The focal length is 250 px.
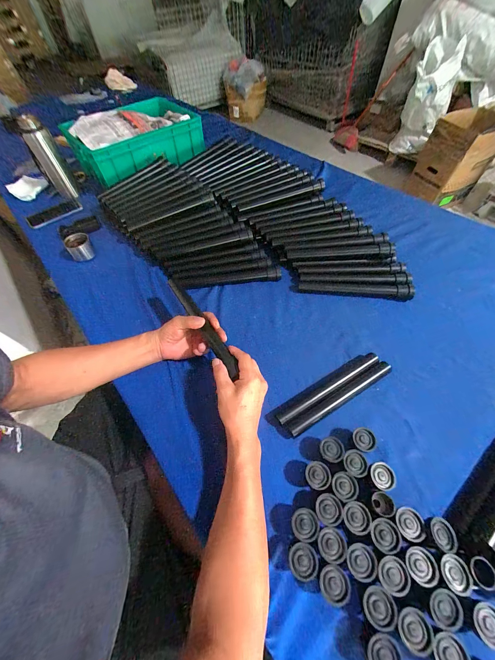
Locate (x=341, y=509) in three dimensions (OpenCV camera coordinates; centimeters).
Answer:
(12.7, 24.2, 33.6)

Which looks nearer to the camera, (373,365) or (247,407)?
(247,407)

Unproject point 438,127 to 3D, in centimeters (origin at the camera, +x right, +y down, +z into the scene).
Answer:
(126.9, -135.0, 165.8)

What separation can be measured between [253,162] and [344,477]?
858 mm

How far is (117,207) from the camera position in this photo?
27.57 inches

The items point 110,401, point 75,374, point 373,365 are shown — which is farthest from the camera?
point 110,401

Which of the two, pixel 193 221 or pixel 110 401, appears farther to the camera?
pixel 193 221

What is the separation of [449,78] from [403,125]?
0.360 m

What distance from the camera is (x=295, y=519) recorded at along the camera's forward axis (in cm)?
33.3

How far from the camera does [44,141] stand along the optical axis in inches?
26.67

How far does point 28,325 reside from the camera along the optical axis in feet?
4.279

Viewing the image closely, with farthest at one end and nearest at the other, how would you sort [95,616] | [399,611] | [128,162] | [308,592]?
[128,162] → [308,592] → [399,611] → [95,616]

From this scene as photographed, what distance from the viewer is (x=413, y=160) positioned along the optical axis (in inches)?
79.85

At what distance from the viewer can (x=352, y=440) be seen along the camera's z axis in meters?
0.385

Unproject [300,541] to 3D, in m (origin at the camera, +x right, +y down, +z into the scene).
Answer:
(0.068, 0.272, 0.320)

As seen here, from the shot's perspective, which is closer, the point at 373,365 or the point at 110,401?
the point at 373,365

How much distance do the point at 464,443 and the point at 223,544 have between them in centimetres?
39.9

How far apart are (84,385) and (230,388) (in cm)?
25.8

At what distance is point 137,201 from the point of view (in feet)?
2.342

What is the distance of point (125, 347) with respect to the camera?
1.490ft

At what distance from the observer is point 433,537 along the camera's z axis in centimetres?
31.4

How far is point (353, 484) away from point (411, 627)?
0.137 m

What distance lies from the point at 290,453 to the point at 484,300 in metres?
0.546
